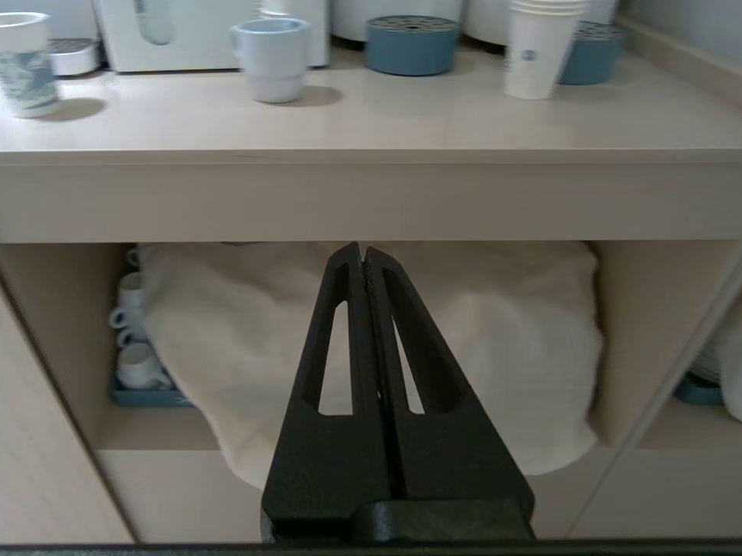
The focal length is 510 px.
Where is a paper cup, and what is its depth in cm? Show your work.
Location: (543, 32)
Opposite edges: (508, 51), (566, 56)
Apparent span = √((566 − 508)² + (56 − 51)²) = 58 px
True span ≈ 6.1 cm
Depth = focal length × true span / apparent span = 510 × 6.1 / 58 = 53.6 cm
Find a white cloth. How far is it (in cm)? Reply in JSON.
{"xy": [505, 292], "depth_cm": 74.1}
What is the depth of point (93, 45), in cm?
65.6
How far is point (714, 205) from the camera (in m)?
0.503
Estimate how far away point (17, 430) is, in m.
0.719
